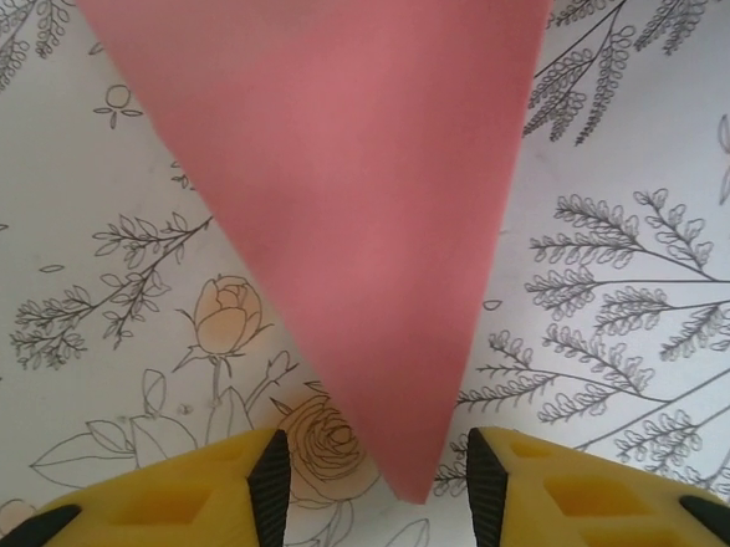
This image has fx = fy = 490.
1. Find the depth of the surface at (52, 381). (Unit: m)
0.117 m
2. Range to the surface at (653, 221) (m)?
0.110 m
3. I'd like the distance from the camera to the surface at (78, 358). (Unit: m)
0.116 m
